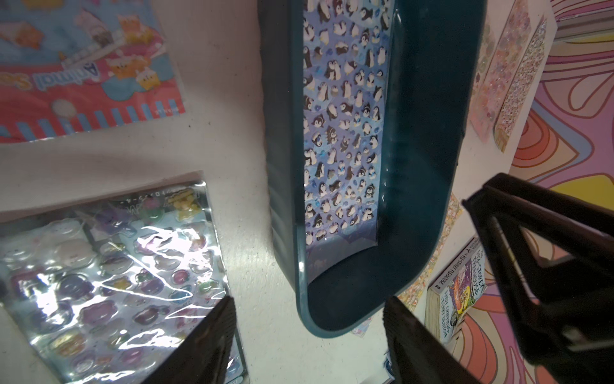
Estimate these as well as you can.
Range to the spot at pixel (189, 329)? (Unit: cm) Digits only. 15.6
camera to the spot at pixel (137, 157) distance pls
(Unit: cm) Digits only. 11.5
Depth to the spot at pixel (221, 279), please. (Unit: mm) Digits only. 160
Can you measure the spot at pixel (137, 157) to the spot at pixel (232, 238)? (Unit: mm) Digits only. 76
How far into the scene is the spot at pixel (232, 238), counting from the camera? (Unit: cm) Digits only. 15.9
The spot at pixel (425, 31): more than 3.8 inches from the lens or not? yep
